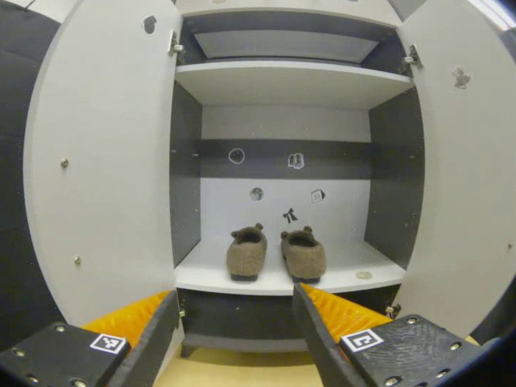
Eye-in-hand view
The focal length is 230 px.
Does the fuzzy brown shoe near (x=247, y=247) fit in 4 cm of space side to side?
Nope
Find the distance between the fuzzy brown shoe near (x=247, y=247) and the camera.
0.426 m
